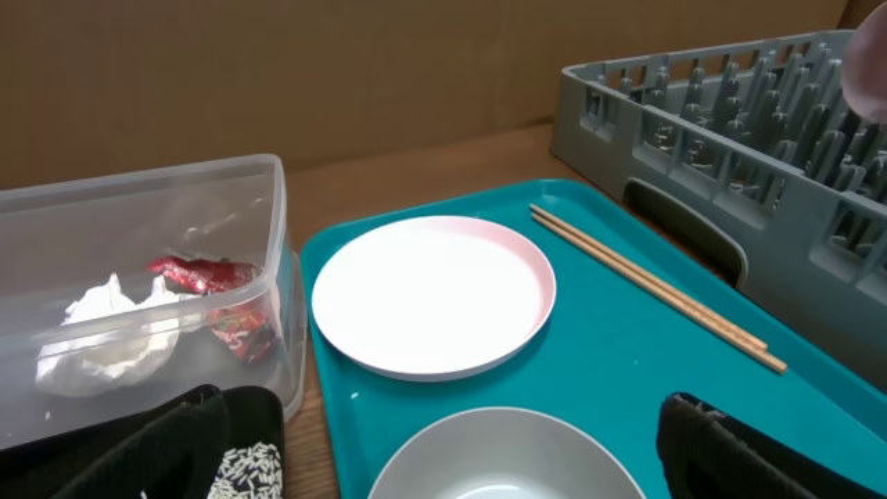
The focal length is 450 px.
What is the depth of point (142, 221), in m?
0.359
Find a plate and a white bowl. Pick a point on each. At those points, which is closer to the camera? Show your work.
Plate: at (433, 302), depth ≈ 35.6 cm
White bowl: at (496, 452), depth ≈ 22.9 cm
Compare the depths: 22.9 < 35.6
Closer: white bowl
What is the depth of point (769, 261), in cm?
33.2
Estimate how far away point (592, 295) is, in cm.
36.0
